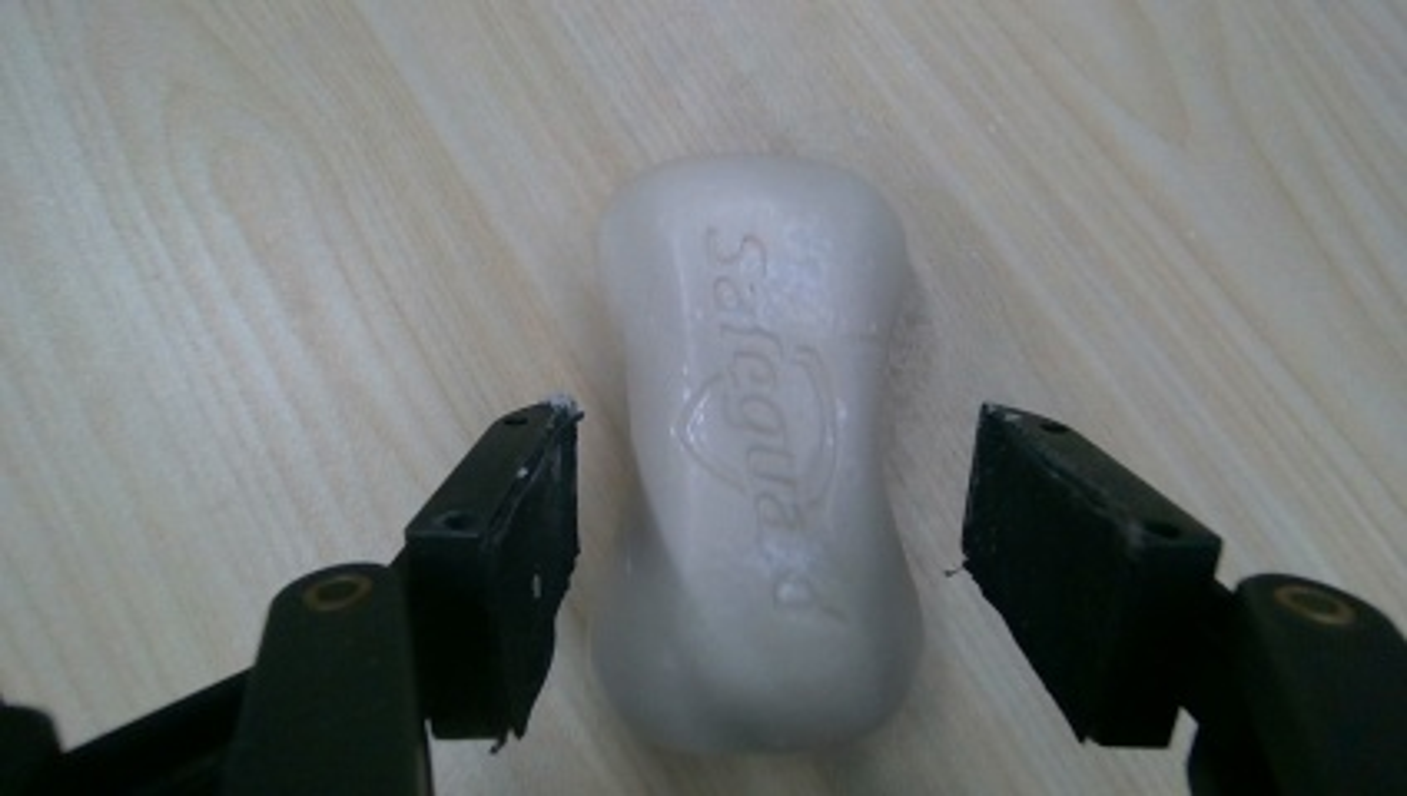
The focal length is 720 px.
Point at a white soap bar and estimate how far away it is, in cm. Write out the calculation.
Location: (758, 628)
Endpoints: (758, 157), (758, 751)
Apparent span = 751 - 157 = 594 px
Actual span: about 8.7 cm
Depth = focal length * actual span / apparent span = 720 * 8.7 / 594 = 10.5 cm
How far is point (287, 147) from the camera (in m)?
0.132
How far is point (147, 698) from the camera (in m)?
0.116
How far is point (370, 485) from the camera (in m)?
0.124
